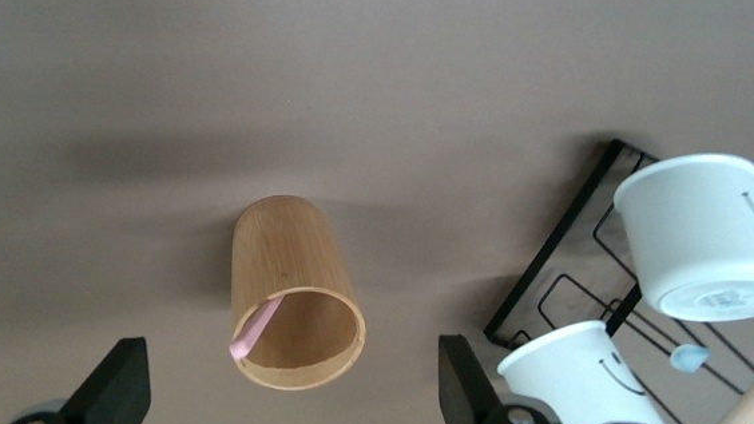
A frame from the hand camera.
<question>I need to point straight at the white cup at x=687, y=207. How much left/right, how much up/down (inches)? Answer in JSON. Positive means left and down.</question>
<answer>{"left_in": -9.9, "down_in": -0.2}</answer>
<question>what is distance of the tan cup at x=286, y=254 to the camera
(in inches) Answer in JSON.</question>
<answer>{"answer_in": 13.2}</answer>
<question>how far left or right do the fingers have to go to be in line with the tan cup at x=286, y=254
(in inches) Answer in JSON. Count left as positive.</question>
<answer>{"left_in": 0.6}</answer>
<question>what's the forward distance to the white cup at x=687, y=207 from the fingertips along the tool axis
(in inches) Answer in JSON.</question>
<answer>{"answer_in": 6.9}</answer>
